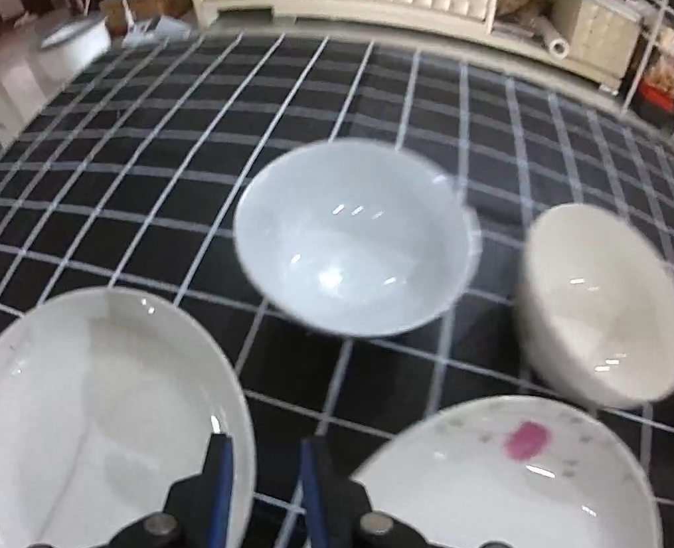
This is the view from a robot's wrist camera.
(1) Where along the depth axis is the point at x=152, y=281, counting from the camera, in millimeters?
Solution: 227
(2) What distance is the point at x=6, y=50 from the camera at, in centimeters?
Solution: 175.8
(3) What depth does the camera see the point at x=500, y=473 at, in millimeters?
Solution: 164
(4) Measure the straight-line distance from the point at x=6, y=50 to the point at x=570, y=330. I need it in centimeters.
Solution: 319.2
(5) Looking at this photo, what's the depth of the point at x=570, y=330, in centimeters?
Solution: 21.3
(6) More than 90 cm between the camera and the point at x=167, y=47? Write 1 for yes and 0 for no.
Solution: 0
